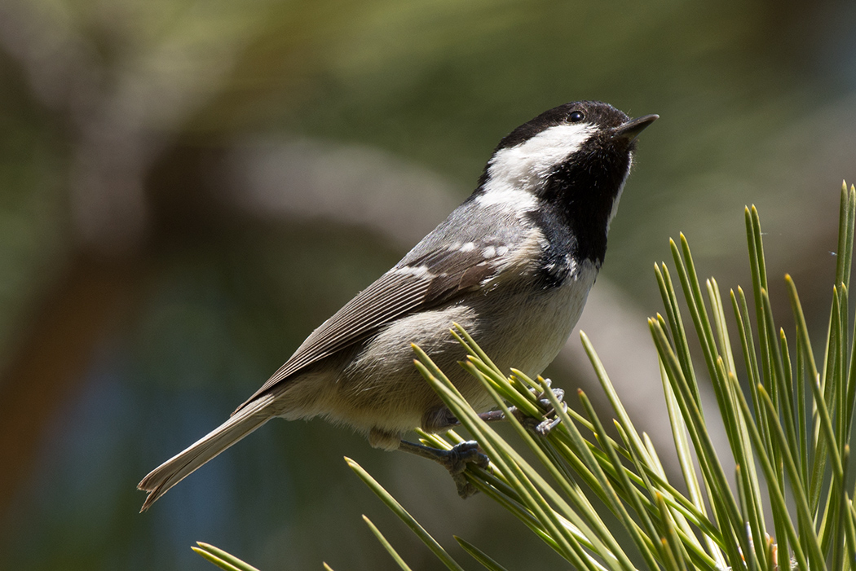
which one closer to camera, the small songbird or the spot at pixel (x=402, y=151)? the small songbird
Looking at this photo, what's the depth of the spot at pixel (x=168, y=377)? roughly 19.6 cm
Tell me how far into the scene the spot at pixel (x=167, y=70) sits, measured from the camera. roughly 17.4 cm
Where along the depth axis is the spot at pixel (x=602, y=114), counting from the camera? roughly 17.2 cm
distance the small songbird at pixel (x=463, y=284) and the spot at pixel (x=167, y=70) roughly 6.6 cm
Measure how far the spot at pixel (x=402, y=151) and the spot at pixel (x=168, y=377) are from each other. roughly 6.5 cm
